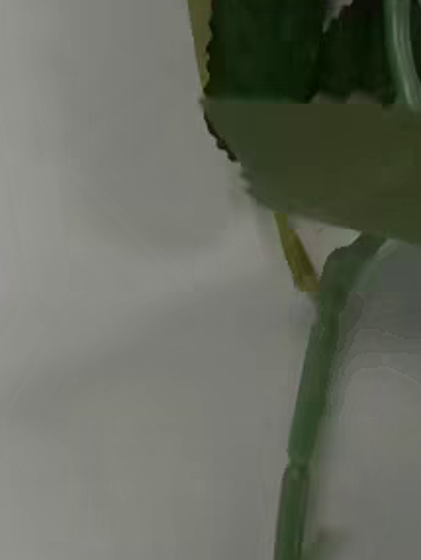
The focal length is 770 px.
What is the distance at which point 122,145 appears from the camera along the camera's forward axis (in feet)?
0.53

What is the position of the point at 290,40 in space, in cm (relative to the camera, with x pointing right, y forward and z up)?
(1.3, 13.9, 3.9)

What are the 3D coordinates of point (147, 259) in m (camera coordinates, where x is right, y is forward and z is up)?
(-0.013, 0.161, 0.004)

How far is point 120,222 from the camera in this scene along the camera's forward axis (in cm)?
16.0

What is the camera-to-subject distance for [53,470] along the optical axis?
6.29 inches

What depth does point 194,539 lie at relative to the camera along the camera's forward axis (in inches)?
6.42

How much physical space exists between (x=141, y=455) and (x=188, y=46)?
0.274 feet

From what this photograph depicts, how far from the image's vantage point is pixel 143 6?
160mm

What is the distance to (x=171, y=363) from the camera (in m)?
0.16

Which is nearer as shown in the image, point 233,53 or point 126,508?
point 233,53

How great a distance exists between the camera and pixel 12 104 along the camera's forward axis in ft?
0.52

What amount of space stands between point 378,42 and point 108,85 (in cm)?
5.1

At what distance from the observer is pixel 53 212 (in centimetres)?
15.9

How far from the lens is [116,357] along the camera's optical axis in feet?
0.53

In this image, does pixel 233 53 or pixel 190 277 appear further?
pixel 190 277

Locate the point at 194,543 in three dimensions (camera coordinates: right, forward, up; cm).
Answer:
(-0.3, 16.3, -5.8)

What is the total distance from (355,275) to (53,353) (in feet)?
0.21

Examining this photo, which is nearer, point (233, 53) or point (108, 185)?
point (233, 53)

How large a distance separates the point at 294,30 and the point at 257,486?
0.09 m

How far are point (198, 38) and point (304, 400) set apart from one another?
0.07 meters

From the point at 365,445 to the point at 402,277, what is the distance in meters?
0.04
